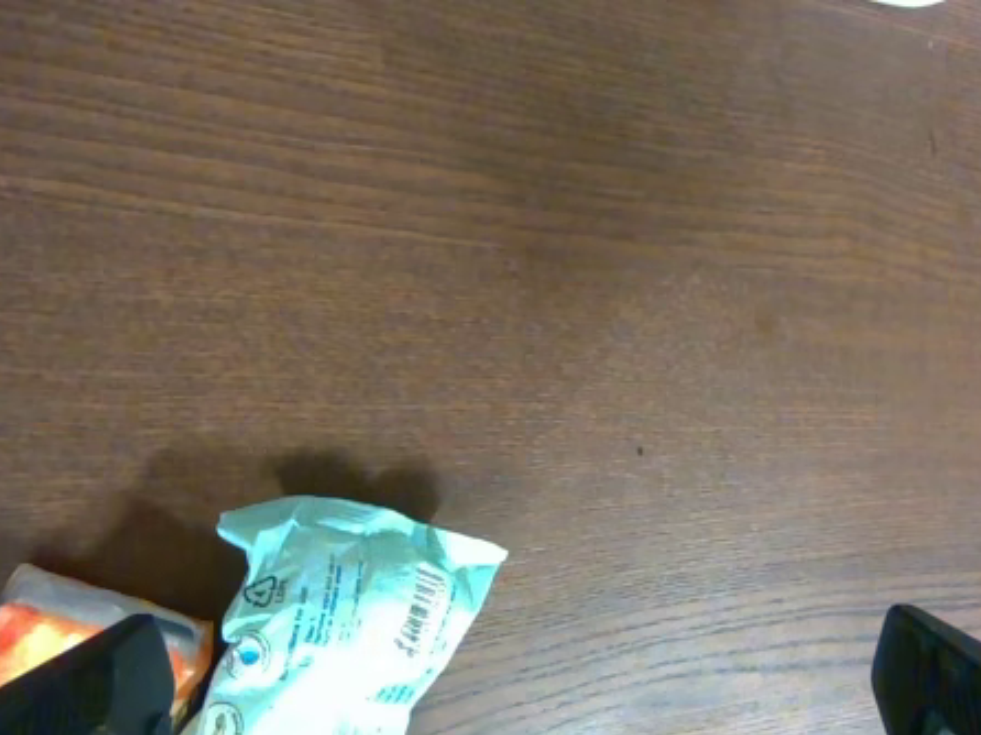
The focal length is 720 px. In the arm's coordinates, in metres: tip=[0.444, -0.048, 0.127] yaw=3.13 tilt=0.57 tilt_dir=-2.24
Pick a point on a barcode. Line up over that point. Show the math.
Barcode: at (430, 586)
Where the gripper would land: (374, 509)
Offset right in the image ≈ 0.015 m
Offset up in the image ≈ -0.021 m
Image right, in the arm's axes = (cos(yaw), sin(yaw)) = (cos(3.13), sin(3.13)) = (-1.000, 0.012)
Image up, in the arm's axes = (-sin(yaw), cos(yaw)) = (-0.012, -1.000)
Move = offset right · image right + offset up · image up = 0.015 · (-1.000, 0.012) + (-0.021) · (-0.012, -1.000) = (-0.015, 0.021) m
Target = tip + move = (0.444, -0.048) + (-0.015, 0.021) = (0.429, -0.027) m
Distance to move = √((-0.015)² + 0.021²) = 0.026 m
Lined up to begin with (within 0.02 m)? 0.026 ≥ 0.02, so no
